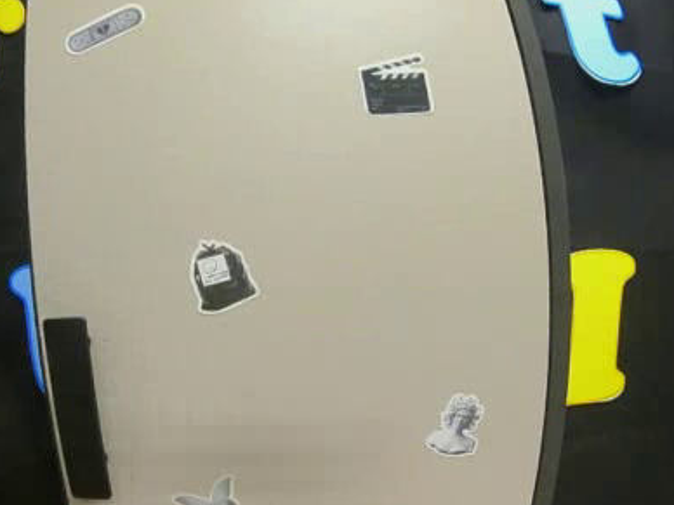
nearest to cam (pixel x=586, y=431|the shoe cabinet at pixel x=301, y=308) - the shoe cabinet at pixel x=301, y=308
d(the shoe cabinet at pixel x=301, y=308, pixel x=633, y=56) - 33.2 inches
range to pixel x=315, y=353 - 12.1 inches
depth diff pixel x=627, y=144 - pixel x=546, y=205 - 19.6 inches
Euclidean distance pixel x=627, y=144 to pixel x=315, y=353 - 29.5 inches
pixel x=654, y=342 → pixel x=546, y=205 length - 26.5 inches
